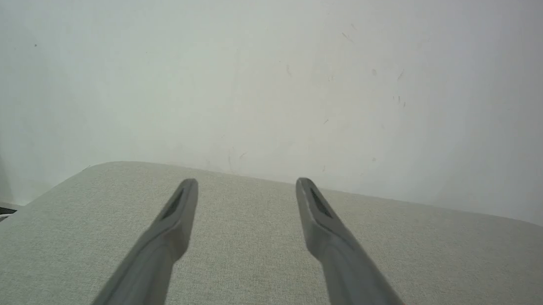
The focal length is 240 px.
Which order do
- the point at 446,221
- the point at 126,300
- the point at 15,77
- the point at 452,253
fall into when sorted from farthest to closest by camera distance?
the point at 15,77
the point at 446,221
the point at 452,253
the point at 126,300

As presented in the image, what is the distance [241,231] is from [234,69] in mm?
412

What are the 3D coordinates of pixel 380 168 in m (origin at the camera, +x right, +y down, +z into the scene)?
(0.295, 0.043, 0.674)

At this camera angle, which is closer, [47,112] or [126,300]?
[126,300]

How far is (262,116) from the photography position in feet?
2.073

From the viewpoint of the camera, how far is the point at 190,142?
2.167ft

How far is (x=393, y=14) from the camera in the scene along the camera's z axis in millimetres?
550

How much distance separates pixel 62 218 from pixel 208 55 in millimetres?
447

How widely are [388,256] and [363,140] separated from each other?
0.374 m

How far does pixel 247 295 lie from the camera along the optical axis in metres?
0.237

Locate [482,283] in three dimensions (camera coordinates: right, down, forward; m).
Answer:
(0.276, 0.170, 0.308)

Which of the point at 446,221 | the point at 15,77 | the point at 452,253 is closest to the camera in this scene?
the point at 452,253

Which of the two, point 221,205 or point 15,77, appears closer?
point 221,205

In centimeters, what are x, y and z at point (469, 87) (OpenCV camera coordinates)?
(47.3, -15.6, 60.0)

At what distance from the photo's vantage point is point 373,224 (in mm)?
402

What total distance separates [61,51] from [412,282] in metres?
0.862

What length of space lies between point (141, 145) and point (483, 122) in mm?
905

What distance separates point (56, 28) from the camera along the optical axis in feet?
1.819

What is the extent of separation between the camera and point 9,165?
0.700 meters

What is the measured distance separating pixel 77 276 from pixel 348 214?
1.272 feet

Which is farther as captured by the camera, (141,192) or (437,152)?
(437,152)

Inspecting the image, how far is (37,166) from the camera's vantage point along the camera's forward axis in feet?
2.294

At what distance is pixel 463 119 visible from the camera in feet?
2.055
